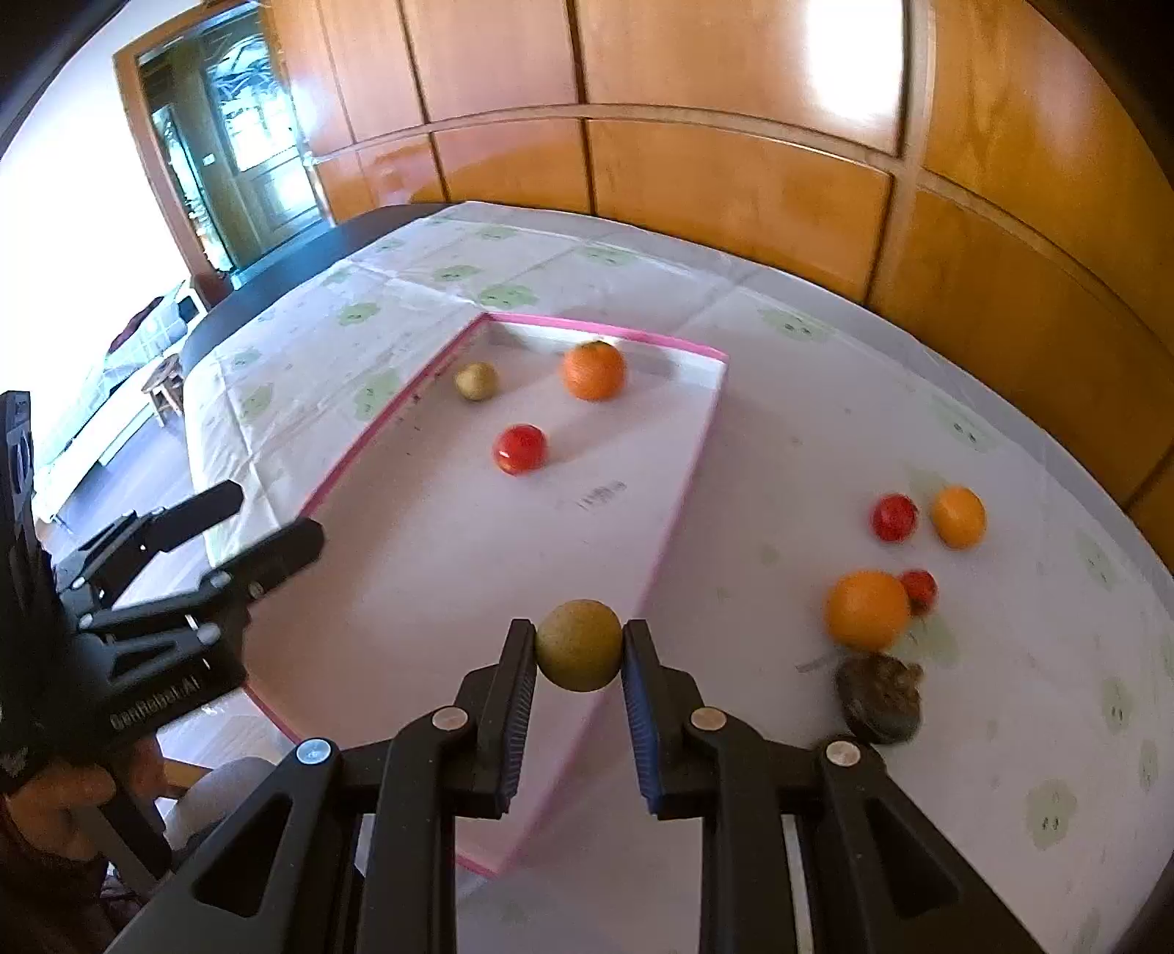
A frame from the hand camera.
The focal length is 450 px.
Question: If sunlight bounced off a mirror at the dark brown wrinkled fruit @ (881, 698) and landed on the pale green fruit @ (475, 382), which way in the frame would the reflected light travel, left or right?
Answer: left

Question: If a text caption were centered exactly between the yellow-green round fruit @ (578, 644) and the dark brown wrinkled fruit @ (881, 698), on which side of the caption would the yellow-green round fruit @ (578, 644) be: left or right?
Answer: left

Question: If the two objects were slid sideways until they lined up along the camera's line of sight, which would be blocked from view, the dark brown wrinkled fruit @ (881, 698) or the red tomato @ (522, 448)?
Answer: the red tomato

Question: If the camera's view of one object were obstructed by the other after lining them up, which would be getting obstructed, the red tomato @ (522, 448) or the dark brown wrinkled fruit @ (881, 698)?
Answer: the red tomato

